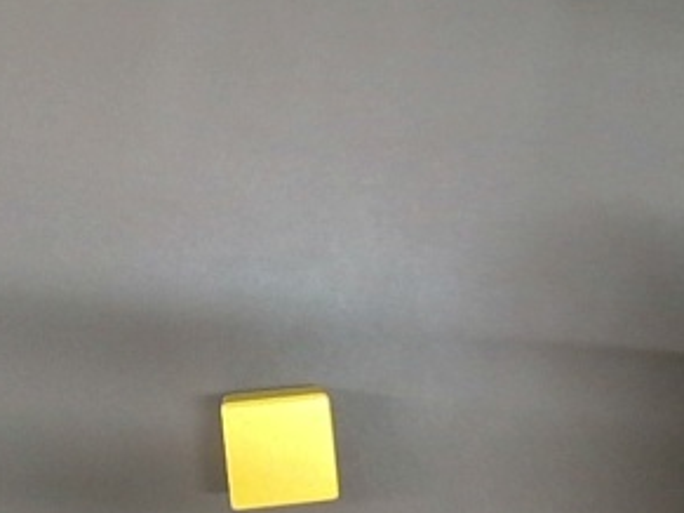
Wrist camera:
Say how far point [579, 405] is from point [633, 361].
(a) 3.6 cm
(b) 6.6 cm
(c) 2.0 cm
(a)
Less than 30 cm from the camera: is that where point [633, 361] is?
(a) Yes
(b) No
(b)
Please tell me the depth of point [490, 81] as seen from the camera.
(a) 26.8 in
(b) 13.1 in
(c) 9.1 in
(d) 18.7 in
(d)
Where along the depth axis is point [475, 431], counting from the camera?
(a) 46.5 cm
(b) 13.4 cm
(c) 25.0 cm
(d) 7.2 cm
(a)
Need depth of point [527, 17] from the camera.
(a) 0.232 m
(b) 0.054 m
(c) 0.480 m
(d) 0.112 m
(c)
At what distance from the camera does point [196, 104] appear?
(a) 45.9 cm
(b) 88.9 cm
(a)
